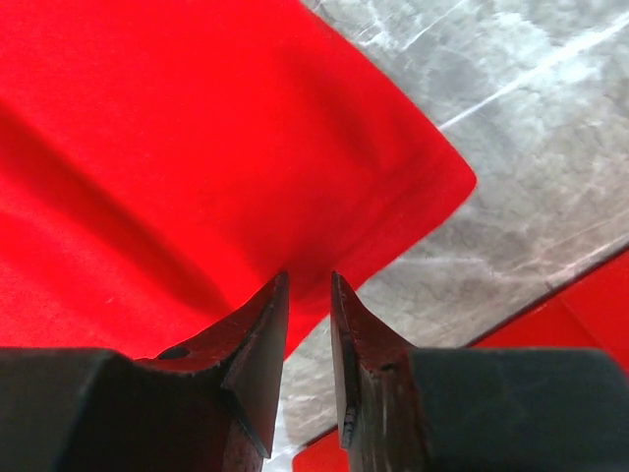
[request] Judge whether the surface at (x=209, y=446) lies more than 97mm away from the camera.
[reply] no
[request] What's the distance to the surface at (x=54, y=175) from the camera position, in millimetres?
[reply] 110mm
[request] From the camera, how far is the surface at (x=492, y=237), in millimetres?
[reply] 170mm
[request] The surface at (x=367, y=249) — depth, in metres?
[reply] 0.150m
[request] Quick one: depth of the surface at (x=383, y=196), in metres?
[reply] 0.137m
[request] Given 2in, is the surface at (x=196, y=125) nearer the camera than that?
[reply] no
